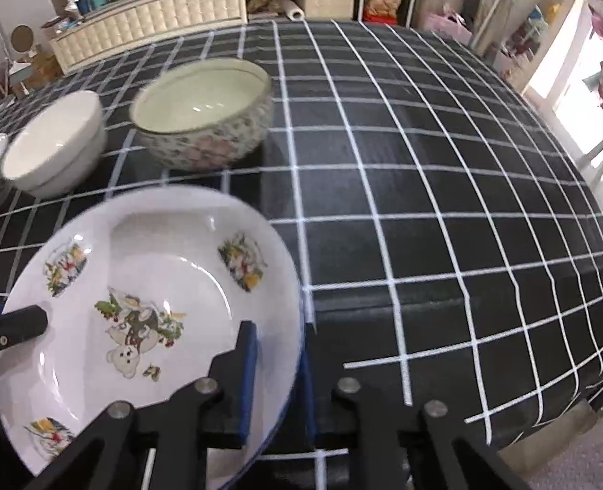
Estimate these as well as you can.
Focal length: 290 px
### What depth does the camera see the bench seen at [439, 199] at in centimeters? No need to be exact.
20 cm

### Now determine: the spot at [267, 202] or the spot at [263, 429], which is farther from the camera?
The spot at [267, 202]

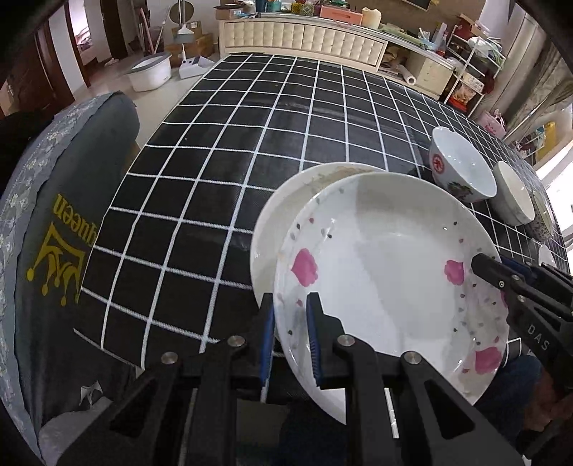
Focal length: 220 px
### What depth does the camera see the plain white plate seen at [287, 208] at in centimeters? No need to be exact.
15 cm

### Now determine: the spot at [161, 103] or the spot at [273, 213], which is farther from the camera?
The spot at [161, 103]

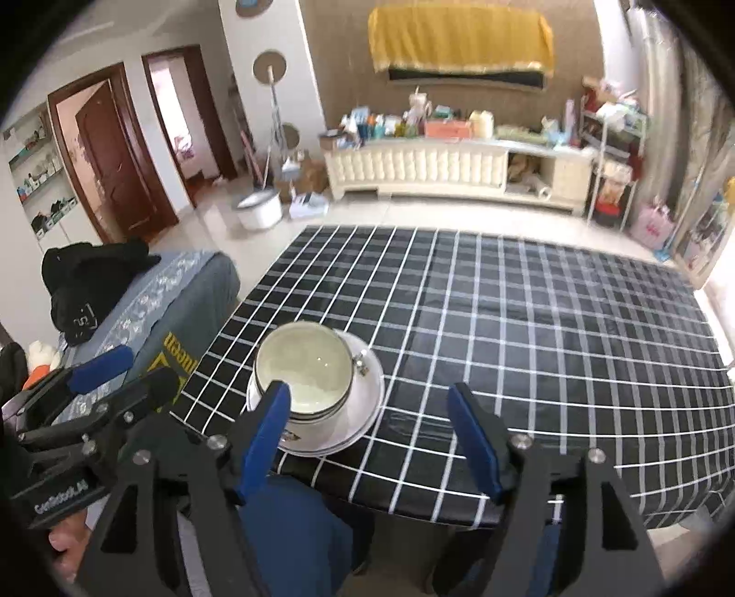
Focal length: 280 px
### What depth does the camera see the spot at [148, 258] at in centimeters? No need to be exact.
78 cm

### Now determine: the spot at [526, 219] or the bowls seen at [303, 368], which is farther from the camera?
The spot at [526, 219]

